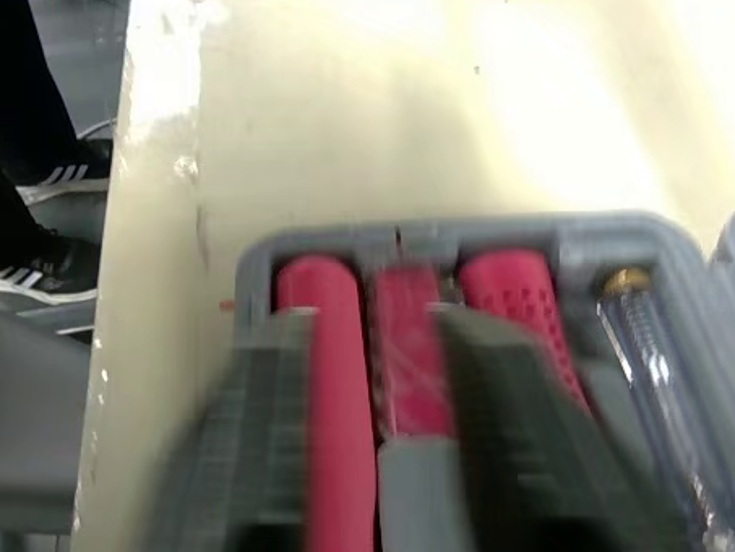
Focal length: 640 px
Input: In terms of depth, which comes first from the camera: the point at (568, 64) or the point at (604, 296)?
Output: the point at (604, 296)
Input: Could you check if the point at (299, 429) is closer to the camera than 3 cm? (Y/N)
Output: N
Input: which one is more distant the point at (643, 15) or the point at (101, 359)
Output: the point at (643, 15)
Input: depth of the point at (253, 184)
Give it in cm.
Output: 19.7 cm
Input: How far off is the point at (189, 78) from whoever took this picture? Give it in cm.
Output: 22.9 cm
